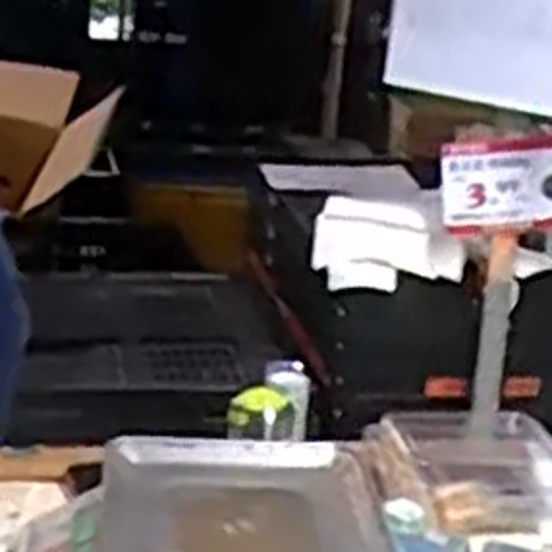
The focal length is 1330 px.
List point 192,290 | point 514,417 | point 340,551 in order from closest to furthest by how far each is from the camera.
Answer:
point 340,551 < point 514,417 < point 192,290

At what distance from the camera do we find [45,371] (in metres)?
1.404

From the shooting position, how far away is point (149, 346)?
149.4cm

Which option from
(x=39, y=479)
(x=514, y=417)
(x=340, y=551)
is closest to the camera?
(x=340, y=551)

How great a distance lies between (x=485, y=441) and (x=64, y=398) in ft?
1.508

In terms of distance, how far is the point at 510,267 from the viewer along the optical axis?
4.653 ft

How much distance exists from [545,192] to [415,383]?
0.795ft

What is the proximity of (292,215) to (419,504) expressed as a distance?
557 mm

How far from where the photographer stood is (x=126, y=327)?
152.2cm

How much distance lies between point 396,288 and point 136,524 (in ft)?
1.434

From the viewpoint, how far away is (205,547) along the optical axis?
1061 millimetres

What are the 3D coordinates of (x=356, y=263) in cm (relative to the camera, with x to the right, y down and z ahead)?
(8.2, -1.3, 138.7)

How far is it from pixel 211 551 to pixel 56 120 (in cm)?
130.9

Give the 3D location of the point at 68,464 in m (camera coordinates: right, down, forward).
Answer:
(-0.208, 0.189, 1.323)

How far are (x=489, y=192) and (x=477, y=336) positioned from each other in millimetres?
160

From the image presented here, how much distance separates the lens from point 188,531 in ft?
3.534

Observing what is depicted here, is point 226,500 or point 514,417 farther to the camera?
point 514,417

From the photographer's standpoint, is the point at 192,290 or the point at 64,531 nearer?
the point at 64,531

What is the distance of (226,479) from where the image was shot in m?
1.155

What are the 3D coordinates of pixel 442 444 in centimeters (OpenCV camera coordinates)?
(18.1, 18.4, 146.0)

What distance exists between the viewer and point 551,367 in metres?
1.471

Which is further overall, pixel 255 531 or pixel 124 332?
pixel 124 332

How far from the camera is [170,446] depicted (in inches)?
47.39
